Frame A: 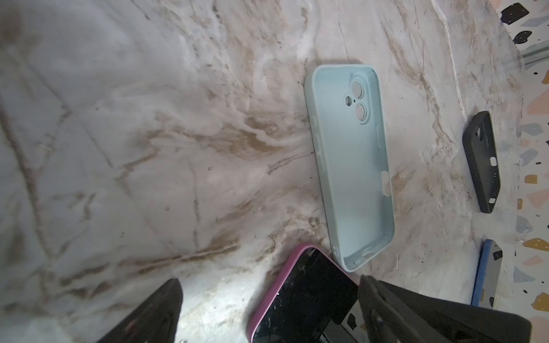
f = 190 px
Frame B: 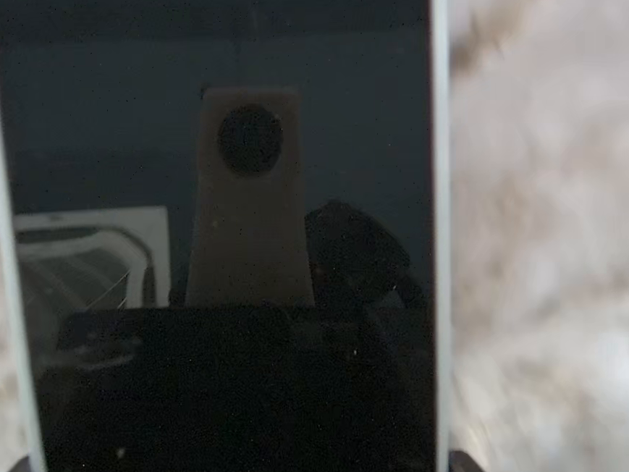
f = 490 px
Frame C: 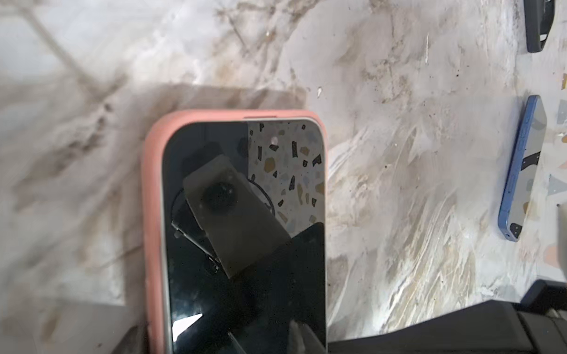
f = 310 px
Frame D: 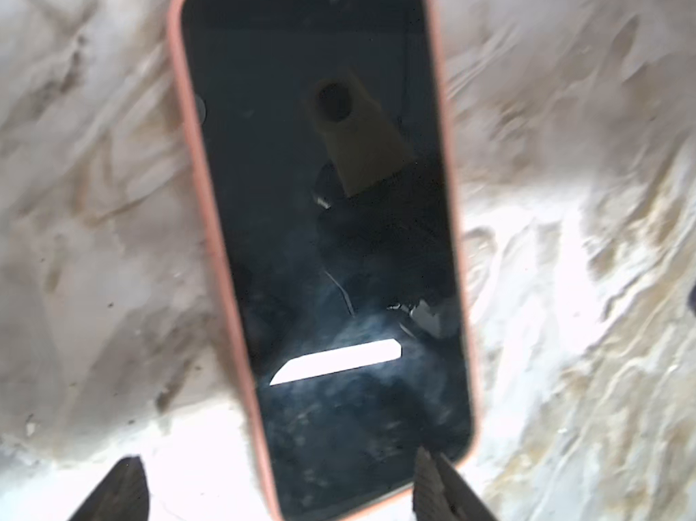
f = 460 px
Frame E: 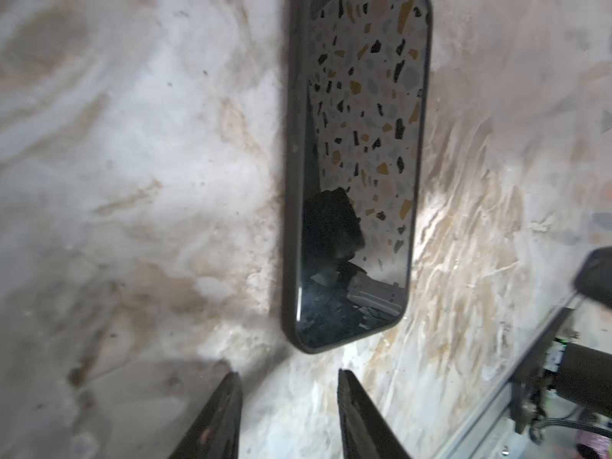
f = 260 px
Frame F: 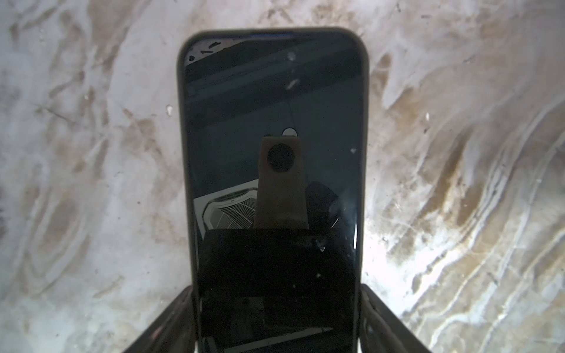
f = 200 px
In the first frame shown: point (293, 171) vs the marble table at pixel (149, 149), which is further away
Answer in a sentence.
Between point (293, 171) and the marble table at pixel (149, 149), the object deeper in the scene is point (293, 171).

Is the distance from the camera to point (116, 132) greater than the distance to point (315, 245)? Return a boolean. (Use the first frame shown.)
false

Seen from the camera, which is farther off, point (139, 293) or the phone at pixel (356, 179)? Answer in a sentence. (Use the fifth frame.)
Comparing how far point (139, 293) and the phone at pixel (356, 179) are from the camera, the farther is the phone at pixel (356, 179).

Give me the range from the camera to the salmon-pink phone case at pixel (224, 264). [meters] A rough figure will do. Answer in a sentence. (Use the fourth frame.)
From where the picture was taken, the salmon-pink phone case at pixel (224, 264) is about 0.12 m away.

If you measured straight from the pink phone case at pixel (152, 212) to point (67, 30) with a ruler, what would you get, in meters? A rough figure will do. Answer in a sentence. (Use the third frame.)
The straight-line distance between the pink phone case at pixel (152, 212) and point (67, 30) is 0.05 m.

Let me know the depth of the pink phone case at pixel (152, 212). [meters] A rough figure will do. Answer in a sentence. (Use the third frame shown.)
As far as I can tell, the pink phone case at pixel (152, 212) is 0.08 m from the camera.

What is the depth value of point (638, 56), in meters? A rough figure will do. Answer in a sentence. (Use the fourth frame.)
Point (638, 56) has a depth from the camera of 0.18 m.

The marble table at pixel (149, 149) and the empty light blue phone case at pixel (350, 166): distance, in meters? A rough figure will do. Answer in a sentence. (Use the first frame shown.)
A string stretched from the marble table at pixel (149, 149) to the empty light blue phone case at pixel (350, 166) would measure 0.15 m.

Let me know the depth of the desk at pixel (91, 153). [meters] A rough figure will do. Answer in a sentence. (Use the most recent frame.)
Looking through the camera, the desk at pixel (91, 153) is about 0.09 m away.

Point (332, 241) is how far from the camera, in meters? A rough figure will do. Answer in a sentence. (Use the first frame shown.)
From the lens, point (332, 241) is about 0.16 m away.

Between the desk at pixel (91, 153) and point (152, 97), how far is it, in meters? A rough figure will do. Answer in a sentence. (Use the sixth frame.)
The 3D distance between point (152, 97) and the desk at pixel (91, 153) comes to 0.04 m.

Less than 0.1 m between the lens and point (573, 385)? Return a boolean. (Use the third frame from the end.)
false

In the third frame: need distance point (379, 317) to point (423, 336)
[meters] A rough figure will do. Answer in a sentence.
From point (379, 317) to point (423, 336) it is 0.07 m.

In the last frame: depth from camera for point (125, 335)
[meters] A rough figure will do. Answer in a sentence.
Measured from the camera, point (125, 335) is 0.10 m away.

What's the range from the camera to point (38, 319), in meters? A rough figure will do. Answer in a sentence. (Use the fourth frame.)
Point (38, 319) is at a depth of 0.11 m.

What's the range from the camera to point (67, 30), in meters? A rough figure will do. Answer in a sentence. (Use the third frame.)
Seen from the camera, point (67, 30) lies at a depth of 0.07 m.

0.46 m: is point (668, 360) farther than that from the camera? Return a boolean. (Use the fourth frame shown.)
false

